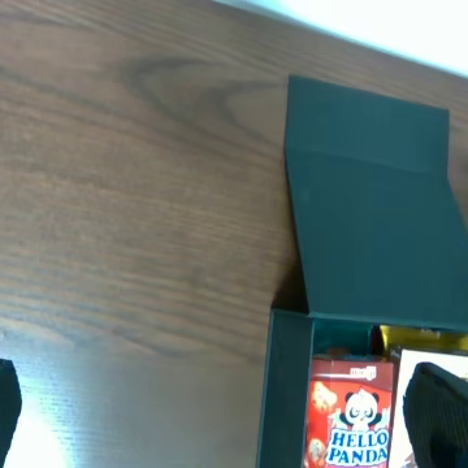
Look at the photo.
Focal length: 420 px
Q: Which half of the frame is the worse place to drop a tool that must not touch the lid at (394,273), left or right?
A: right
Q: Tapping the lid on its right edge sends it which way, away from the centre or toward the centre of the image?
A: toward the centre
